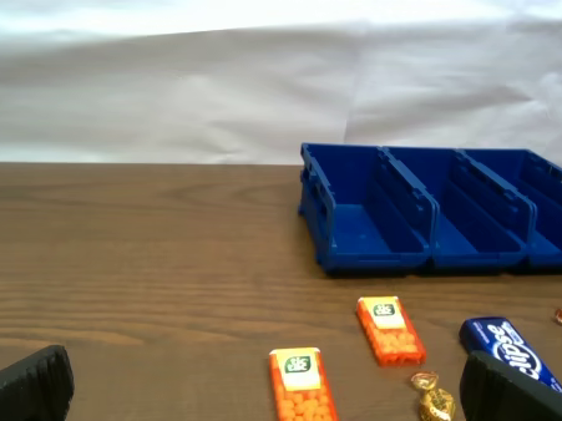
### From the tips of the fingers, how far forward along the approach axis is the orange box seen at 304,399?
Roughly 119 mm

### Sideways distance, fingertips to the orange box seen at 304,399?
Right by 23 mm

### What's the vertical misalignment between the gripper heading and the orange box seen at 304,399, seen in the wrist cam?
Down by 149 mm

